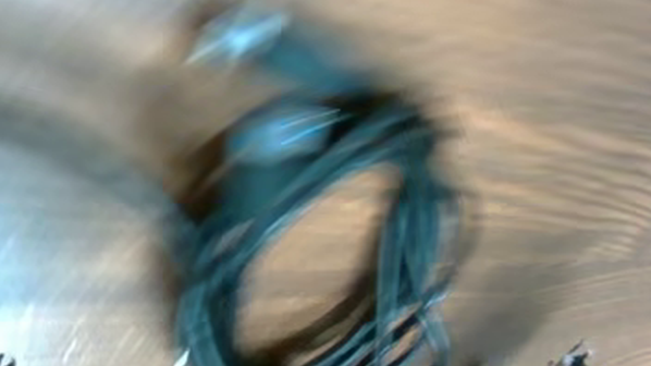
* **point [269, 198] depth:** 7 inches
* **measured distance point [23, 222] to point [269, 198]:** 3 inches
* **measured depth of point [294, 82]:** 7 inches
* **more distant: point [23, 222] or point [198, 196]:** point [198, 196]
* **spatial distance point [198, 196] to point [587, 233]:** 10 inches
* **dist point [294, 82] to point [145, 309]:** 3 inches
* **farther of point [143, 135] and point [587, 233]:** point [587, 233]
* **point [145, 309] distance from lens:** 7 inches
